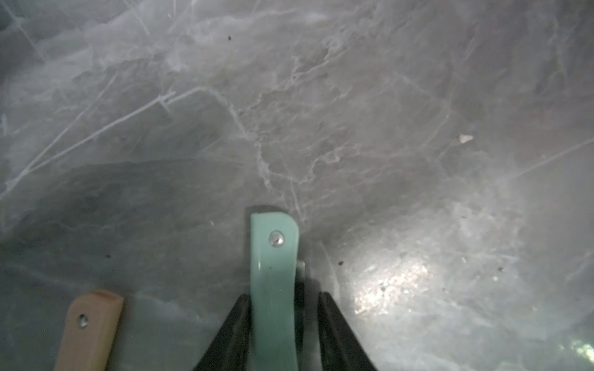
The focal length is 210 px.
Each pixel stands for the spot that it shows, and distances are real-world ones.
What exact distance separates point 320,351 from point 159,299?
7.0 cm

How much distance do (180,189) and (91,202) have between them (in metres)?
0.04

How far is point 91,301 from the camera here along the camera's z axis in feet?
0.28

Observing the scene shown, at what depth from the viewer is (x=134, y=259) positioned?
0.296 ft

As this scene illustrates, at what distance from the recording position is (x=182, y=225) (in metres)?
0.09

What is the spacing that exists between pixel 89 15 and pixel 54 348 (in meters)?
0.14

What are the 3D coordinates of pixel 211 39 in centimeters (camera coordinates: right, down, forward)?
(-3.4, -6.2, 9.3)

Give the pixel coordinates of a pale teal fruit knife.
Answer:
[273,288]

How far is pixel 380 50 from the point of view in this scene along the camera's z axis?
89 millimetres

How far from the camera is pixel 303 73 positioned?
0.298 feet

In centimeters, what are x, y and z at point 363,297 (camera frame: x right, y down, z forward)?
(3.1, 4.2, 8.4)

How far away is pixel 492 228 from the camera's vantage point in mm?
83

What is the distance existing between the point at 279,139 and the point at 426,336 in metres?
0.10

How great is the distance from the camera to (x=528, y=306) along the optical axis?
0.08 meters

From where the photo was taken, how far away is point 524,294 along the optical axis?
82 millimetres
